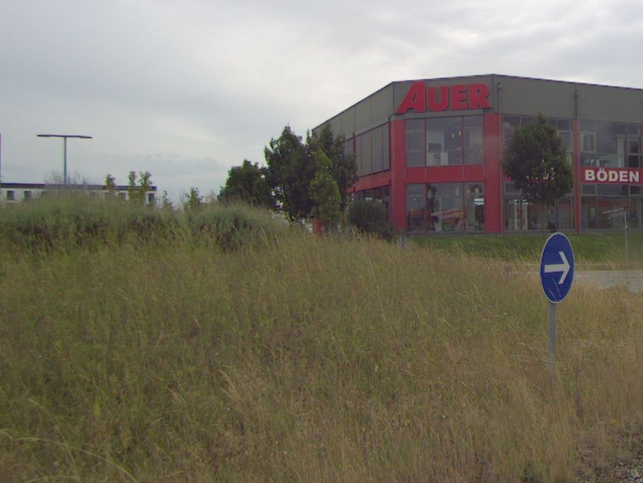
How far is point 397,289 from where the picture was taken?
7.99 meters

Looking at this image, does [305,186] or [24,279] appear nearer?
[24,279]

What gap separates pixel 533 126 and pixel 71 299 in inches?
1363

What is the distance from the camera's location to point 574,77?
4463cm

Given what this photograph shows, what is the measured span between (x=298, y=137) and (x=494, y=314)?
4246cm

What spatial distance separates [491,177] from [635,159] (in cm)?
1349

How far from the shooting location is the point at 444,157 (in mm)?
45749

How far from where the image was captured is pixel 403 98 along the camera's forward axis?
148ft

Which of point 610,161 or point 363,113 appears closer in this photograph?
point 610,161

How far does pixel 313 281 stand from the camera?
25.2 feet

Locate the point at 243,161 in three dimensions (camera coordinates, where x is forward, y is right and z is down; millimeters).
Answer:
(60166, -6943, -7072)

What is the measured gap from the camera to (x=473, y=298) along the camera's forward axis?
28.6ft

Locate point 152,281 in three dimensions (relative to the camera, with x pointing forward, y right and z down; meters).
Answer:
(6.47, -1.59, 0.36)

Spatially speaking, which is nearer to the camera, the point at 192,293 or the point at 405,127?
the point at 192,293

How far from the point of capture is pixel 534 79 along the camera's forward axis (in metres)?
43.7

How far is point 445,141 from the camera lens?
54.4 m

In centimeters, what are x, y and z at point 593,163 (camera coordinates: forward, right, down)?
(4532, 2039, -558)

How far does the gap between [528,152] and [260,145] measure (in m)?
20.8

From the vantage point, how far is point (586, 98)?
44.9 m

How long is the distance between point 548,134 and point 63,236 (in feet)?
109

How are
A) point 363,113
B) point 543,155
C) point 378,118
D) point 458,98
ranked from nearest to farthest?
point 543,155 → point 458,98 → point 378,118 → point 363,113

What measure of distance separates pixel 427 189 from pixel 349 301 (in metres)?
40.0

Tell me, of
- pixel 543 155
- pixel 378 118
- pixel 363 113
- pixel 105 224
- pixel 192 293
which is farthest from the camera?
pixel 363 113
